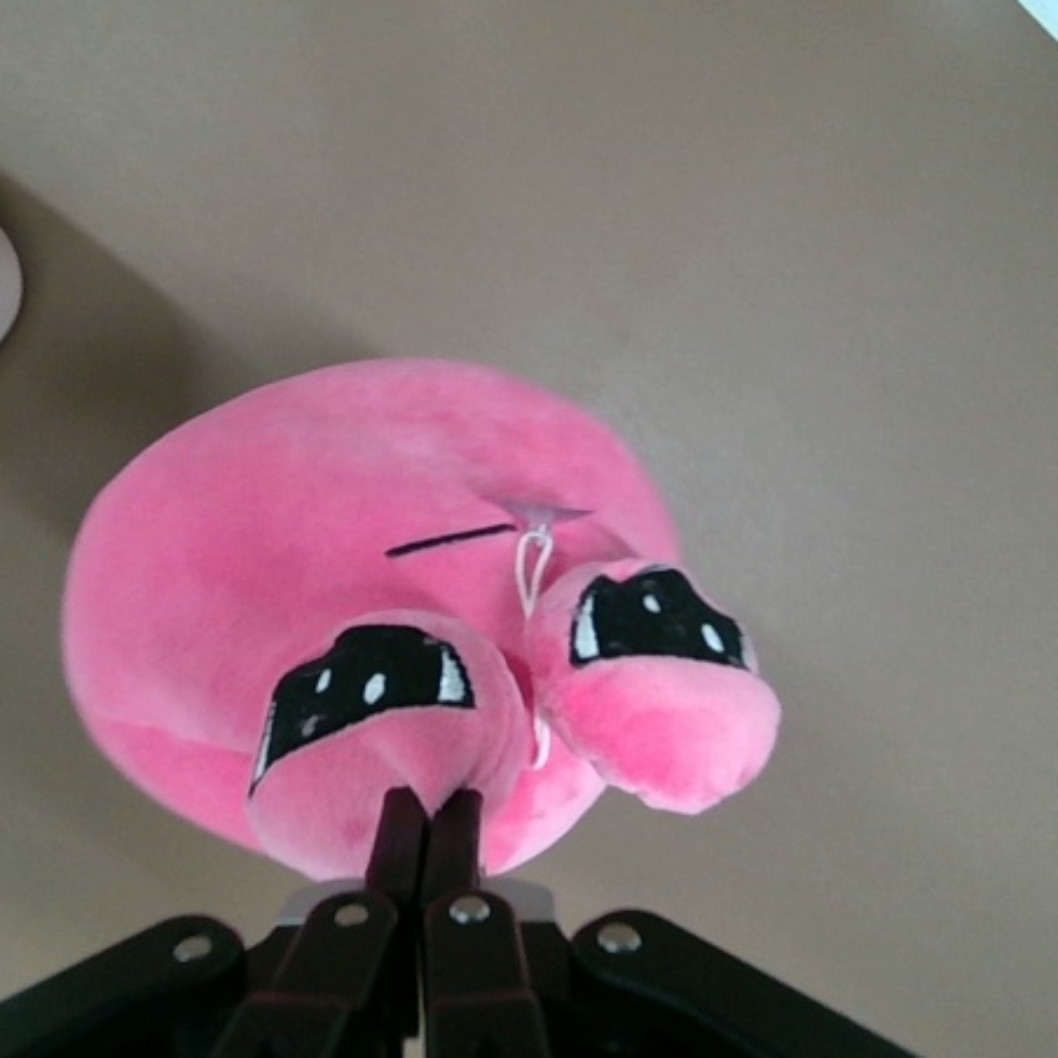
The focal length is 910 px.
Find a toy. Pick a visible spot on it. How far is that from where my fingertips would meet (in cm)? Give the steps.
Where the fingertips would meet: at (432, 839), depth: about 16.4 cm
Toy: at (375, 576), depth: about 22.0 cm
Ahead = object depth - fingertip depth = 22.0 - 16.4 = 5.6 cm
Right of the fingertips: about -1.8 cm
Down from the fingertips: about -4.3 cm
Straight-line distance = sqrt(ahead^2 + right^2 + down^2) = sqrt(5.6^2 + (-1.8)^2 + (-4.3)^2) = 7.3 cm
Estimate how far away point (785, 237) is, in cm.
51.3
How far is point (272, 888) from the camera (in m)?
0.546
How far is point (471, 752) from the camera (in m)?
0.158
